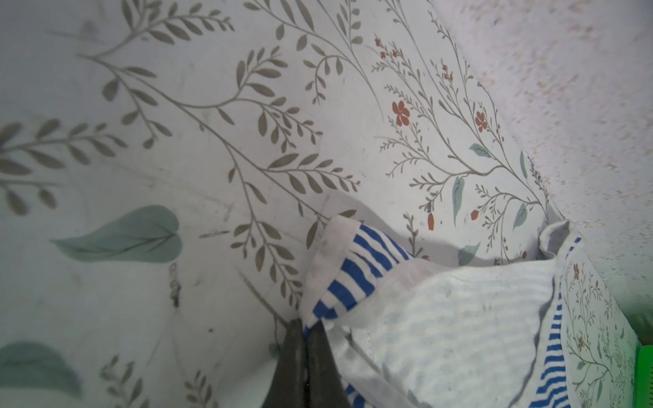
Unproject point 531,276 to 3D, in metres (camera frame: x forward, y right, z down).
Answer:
(0.192, 0.186, 0.059)

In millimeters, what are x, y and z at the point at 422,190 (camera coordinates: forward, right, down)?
(138, 68, -7)

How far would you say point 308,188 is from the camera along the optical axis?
4.03 inches

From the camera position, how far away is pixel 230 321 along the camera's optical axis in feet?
0.262

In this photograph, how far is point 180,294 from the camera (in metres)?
0.075

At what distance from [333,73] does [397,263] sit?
9.6 centimetres

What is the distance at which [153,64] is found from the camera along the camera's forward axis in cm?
7.6

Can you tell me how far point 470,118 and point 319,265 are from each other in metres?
0.161

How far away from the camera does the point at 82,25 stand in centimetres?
6.8

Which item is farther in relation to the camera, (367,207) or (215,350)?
(367,207)

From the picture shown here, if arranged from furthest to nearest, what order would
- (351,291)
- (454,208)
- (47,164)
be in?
(454,208)
(351,291)
(47,164)

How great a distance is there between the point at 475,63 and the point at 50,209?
0.275 meters

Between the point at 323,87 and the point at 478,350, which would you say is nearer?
the point at 323,87

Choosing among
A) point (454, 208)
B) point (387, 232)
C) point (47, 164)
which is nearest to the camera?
point (47, 164)

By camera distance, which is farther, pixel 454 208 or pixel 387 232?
pixel 454 208

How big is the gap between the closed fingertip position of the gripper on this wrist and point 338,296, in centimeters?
1.7

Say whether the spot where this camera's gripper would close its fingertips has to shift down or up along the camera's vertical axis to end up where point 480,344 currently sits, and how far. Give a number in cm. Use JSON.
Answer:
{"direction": "down", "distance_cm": 4.0}

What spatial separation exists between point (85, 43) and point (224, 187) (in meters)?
0.056

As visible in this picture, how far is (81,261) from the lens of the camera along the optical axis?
2.56 inches

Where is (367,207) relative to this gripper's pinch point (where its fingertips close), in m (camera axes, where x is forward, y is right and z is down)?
(0.022, 0.028, -0.048)

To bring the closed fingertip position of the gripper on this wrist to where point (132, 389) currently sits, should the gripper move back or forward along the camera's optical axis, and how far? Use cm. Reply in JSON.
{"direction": "back", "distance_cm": 2.7}

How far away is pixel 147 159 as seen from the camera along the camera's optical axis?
7.3cm

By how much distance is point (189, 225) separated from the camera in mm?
77

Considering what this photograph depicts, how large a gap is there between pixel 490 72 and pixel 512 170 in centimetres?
8.1

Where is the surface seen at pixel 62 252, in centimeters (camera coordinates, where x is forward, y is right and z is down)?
(6.3, -6.9, 1.3)

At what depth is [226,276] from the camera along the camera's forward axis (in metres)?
0.081
